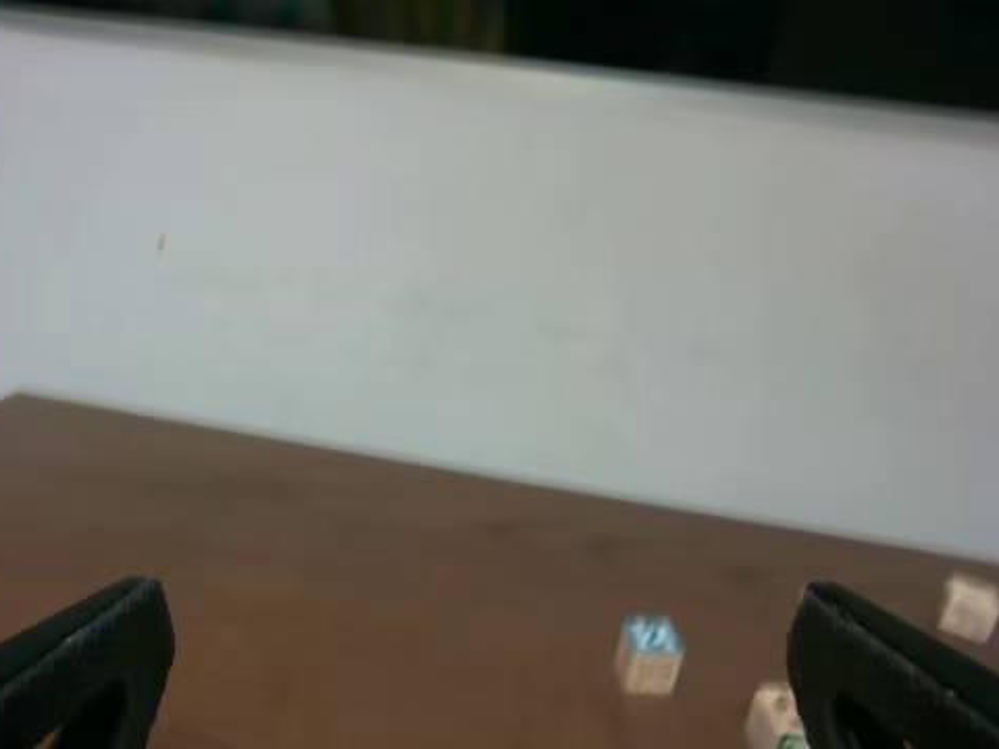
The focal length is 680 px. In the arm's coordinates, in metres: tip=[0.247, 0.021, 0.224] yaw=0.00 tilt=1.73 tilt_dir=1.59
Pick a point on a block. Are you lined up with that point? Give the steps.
Block: pixel (648, 662)
Where the gripper would land if lowered vertically: below the image
Error right in the image ≈ 0.132 m
Error up in the image ≈ 0.251 m
Image right, in the arm's axes = (cos(yaw), sin(yaw)) = (cos(0.00), sin(0.00)) = (1.000, 0.000)
Image up, in the arm's axes = (-sin(yaw), cos(yaw)) = (0.000, 1.000)
Move = error right × image right + error up × image up = 0.132 × (1.000, 0.000) + 0.251 × (0.000, 1.000) = (0.132, 0.251) m
Goal = tip + move = (0.247, 0.021) + (0.132, 0.251) = (0.379, 0.272) m
Length of the move = √(0.132² + 0.251²) = 0.284 m
Lined up (within 0.02 m)? 0.284 ≥ 0.02, so no
